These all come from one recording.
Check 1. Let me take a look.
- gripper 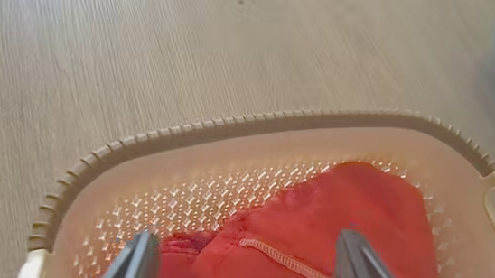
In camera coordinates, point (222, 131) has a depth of 26.0 centimeters.
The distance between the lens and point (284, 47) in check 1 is 54.0 centimeters.
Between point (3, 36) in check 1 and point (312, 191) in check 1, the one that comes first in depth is point (312, 191) in check 1.
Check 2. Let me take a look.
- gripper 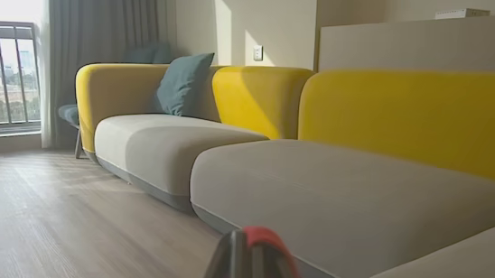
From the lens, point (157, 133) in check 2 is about 211.6 centimeters away.
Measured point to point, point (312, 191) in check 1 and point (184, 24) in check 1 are 29.2 centimeters apart.
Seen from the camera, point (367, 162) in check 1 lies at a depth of 31.9 centimeters.
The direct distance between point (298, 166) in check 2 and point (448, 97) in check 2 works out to 55.0 centimeters.
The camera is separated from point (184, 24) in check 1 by 52.2 centimeters.
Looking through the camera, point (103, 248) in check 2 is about 161.0 centimeters away.
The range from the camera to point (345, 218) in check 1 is 30.5 centimeters.
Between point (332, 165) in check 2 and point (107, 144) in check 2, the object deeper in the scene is point (107, 144) in check 2.
